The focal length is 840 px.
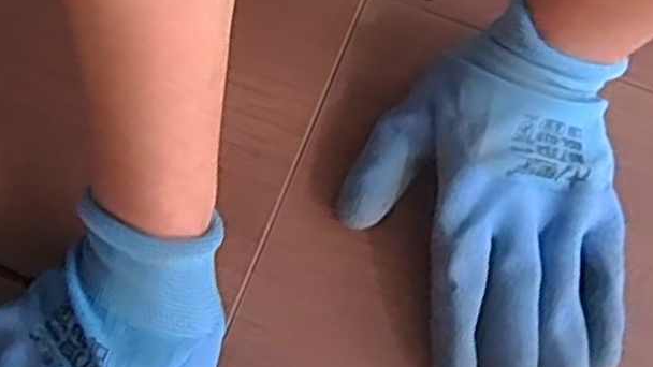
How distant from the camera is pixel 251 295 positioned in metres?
0.410

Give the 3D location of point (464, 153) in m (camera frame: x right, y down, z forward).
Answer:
(0.061, -0.014, 0.405)

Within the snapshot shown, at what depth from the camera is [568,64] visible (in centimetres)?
42.3

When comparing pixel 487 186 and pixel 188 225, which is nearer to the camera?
pixel 188 225

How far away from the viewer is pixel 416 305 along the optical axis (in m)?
0.414

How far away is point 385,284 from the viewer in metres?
0.417

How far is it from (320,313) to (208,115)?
129 millimetres

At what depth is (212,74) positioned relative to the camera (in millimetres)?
323

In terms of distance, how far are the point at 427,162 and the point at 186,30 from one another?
165 millimetres

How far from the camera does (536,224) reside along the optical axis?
408 mm

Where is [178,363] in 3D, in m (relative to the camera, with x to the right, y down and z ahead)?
(-0.061, 0.073, 0.343)

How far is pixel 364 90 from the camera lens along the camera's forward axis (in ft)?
1.492

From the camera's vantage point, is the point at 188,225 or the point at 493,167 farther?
the point at 493,167

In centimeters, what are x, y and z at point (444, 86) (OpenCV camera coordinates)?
(5.5, -4.7, 42.2)

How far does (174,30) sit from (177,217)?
0.253 feet

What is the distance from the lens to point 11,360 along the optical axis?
349 mm

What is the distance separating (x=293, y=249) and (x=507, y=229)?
9.9 cm

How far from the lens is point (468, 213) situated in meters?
0.402

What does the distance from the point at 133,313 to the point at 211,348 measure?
0.123 ft

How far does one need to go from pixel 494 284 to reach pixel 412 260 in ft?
0.127

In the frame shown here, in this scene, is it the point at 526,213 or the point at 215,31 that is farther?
the point at 526,213
